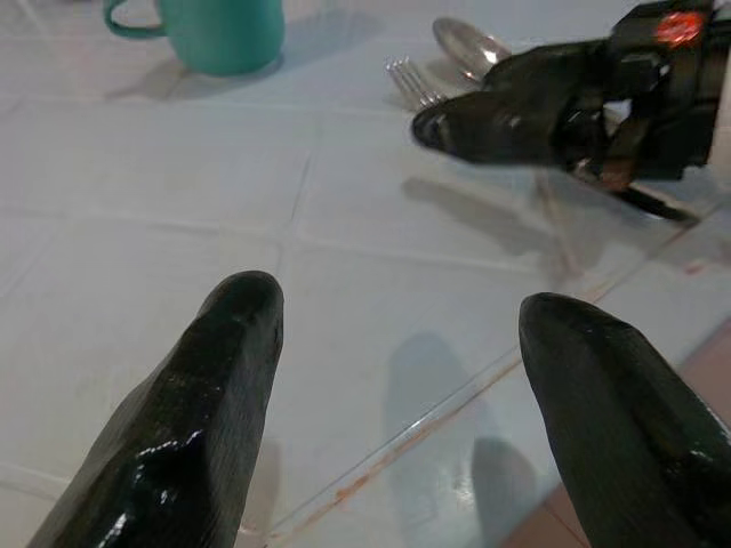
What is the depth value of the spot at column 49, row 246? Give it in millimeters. 201 millimeters
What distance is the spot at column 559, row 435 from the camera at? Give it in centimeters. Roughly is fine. 9 centimeters
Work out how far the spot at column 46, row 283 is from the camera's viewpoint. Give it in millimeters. 185 millimeters
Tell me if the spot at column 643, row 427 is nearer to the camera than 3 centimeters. no
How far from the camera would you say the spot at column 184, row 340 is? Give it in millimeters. 71 millimeters
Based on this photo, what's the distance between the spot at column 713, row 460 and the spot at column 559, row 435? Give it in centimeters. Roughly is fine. 3 centimeters
